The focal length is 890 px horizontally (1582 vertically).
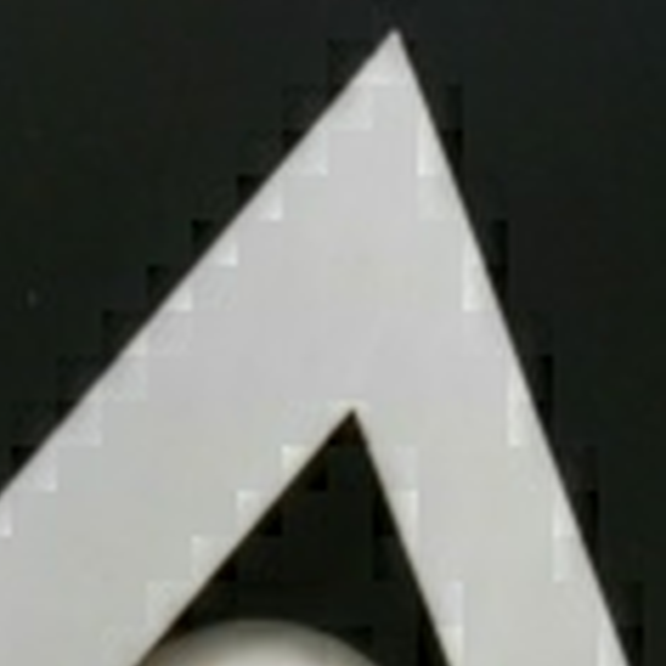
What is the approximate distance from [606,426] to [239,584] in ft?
0.213

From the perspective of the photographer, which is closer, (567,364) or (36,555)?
(36,555)

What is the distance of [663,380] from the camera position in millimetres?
155

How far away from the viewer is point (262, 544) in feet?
0.489

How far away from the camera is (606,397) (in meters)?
0.154

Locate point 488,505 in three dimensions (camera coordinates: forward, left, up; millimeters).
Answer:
(123, -22, -13)

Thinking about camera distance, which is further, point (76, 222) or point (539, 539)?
point (76, 222)

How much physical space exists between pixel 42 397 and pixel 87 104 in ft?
0.091

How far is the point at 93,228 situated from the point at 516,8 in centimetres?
7.3

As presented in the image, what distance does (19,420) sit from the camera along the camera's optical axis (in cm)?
14.6

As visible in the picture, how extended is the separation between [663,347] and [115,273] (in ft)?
0.306

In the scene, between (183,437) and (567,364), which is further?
(567,364)

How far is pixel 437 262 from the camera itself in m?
0.121

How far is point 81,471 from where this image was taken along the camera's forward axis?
118 mm

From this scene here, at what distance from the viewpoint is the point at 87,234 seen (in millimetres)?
146

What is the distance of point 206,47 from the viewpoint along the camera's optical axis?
5.75 inches

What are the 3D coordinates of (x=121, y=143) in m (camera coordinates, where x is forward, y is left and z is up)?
(0.145, 0.034, 0.017)

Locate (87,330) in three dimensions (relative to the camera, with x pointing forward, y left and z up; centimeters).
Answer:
(14.6, 4.0, 0.0)

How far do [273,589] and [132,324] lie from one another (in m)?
0.034

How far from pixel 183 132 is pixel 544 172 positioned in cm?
6.1

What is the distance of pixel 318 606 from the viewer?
0.150 meters
